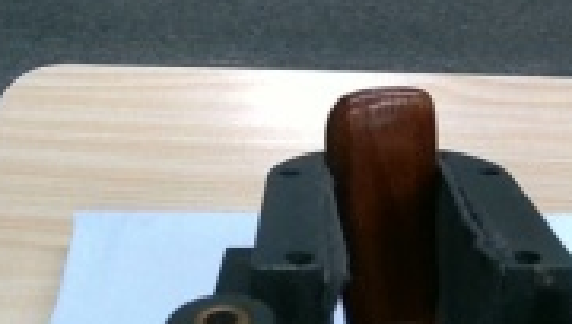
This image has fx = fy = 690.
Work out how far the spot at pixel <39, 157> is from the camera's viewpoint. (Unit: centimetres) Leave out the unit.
29.8

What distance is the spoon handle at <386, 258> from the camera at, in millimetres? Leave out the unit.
98

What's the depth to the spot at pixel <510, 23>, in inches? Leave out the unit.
54.3

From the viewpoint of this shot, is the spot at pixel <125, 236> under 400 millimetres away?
yes

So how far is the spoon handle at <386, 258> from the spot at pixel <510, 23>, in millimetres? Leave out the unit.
1387

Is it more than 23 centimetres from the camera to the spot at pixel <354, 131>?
no

